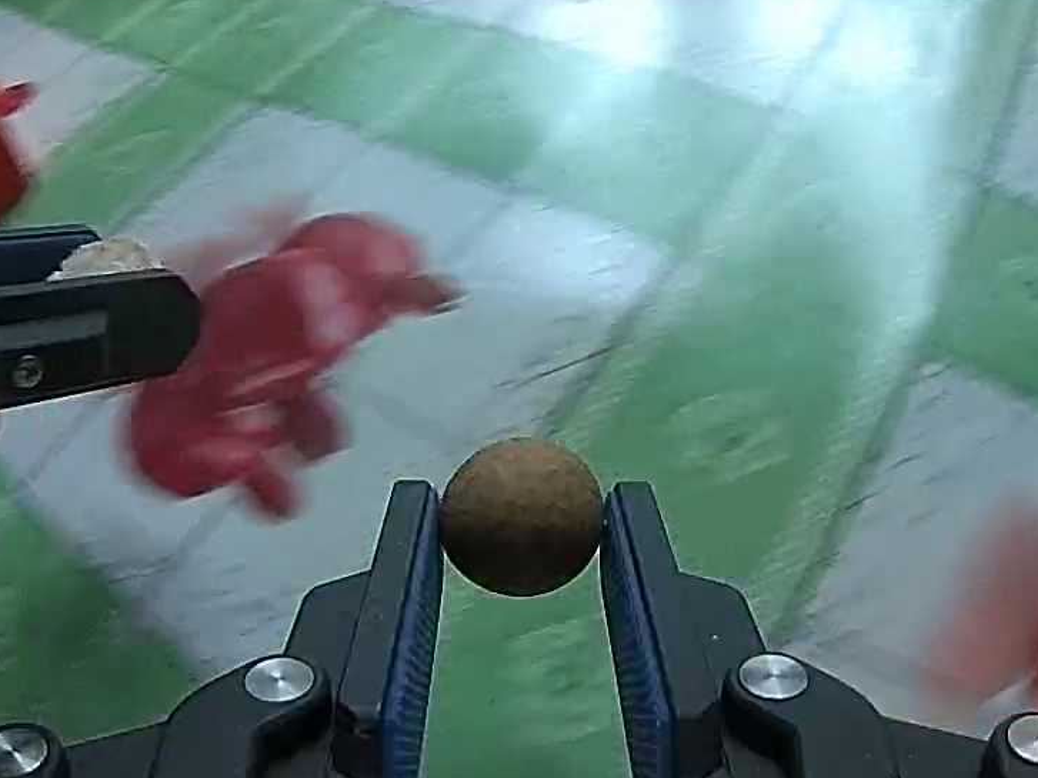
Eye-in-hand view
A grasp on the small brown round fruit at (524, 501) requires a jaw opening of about 0.022 m.
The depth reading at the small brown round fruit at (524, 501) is 0.114 m.
